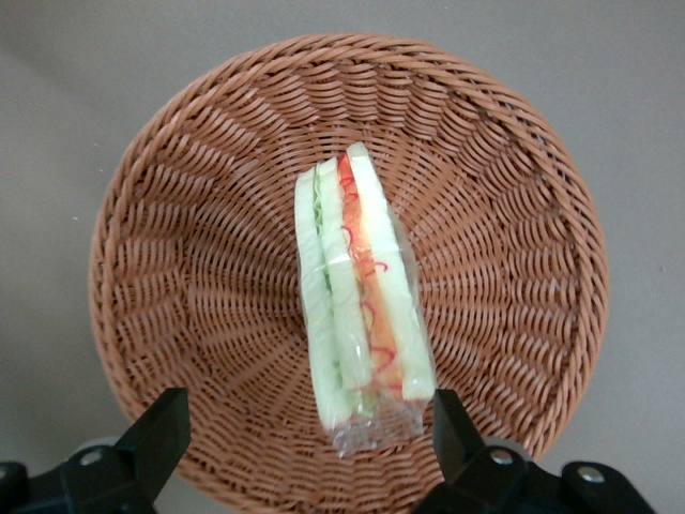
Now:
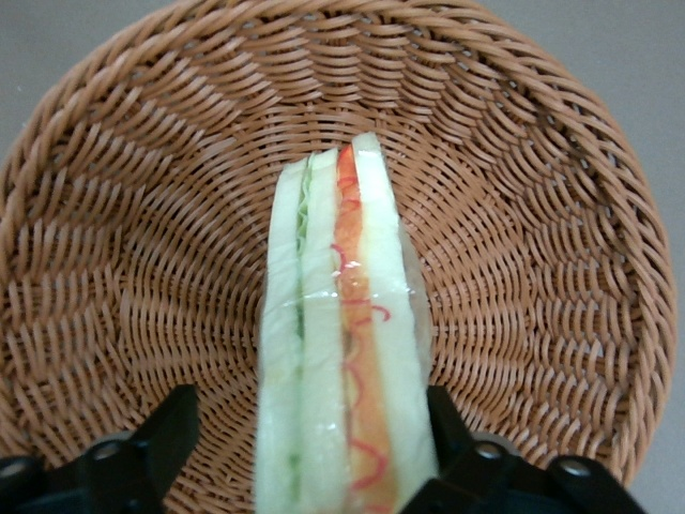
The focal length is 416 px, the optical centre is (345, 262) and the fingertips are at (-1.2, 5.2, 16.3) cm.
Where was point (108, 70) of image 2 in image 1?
[167, 126]
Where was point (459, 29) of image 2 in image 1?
[411, 61]
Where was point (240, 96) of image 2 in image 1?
[258, 128]
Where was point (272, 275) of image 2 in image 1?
[302, 253]
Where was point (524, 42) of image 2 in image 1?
[461, 63]
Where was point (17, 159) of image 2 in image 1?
[112, 196]
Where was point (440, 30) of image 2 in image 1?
[397, 64]
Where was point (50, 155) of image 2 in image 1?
[133, 191]
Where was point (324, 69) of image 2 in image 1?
[318, 99]
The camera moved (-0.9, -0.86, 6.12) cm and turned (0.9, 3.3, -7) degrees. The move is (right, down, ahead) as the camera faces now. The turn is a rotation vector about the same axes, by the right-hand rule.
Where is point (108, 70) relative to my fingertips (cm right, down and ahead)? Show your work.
Match in image 1: (167, 126)
Lens distortion: small
With the camera's turn undone = (167, 126) rotated by (-0.9, -3.3, 7) degrees = (157, 107)
Disparity in x = 157 − 108 = 49 px
Pixels from centre = 157 − 345 = -188 px
Depth = (focal length × move right − pixels from centre × move ahead) / disparity = (416 × (-0.9) − (-188) × 6.12) / 49 = (-374.4 − (-1150.56)) / 49 = 776.16 / 49 = 15.8 cm
Right of the camera = (x − centre x) × depth / focal length = (108 − 345) × 15.8 / 416 = -9.0 cm
Down from the camera = (y − centre y) × depth / focal length = (70 − 262) × 15.8 / 416 = -7.3 cm
From the fingertips = (right, down, depth) − fingertips = (-9.0, -7.3, 15.8) − (-1.2, 5.2, 16.3) = (-7.8, -12.5, -0.5) cm
Between the fingers? no
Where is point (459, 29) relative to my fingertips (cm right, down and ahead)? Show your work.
Match in image 1: (411, 61)
Lens distortion: small
With the camera's turn undone = (411, 61) rotated by (-0.9, -3.3, 7) degrees = (409, 79)
Disparity in x = 409 − 459 = -50 px
Pixels from centre = 409 − 345 = 64 px
Depth = (focal length × move right − pixels from centre × move ahead) / disparity = (416 × (-0.9) − 64 × 6.12) / (-50) = (-374.4 − 391.68) / (-50) = -766.08 / (-50) = 15.3 cm
Right of the camera = (x − centre x) × depth / focal length = (459 − 345) × 15.3 / 416 = 4.2 cm
Down from the camera = (y − centre y) × depth / focal length = (29 − 262) × 15.3 / 416 = -8.6 cm
From the fingertips = (right, down, depth) − fingertips = (4.2, -8.6, 15.3) − (-1.2, 5.2, 16.3) = (5.4, -13.8, -1.0) cm
Between the fingers? no
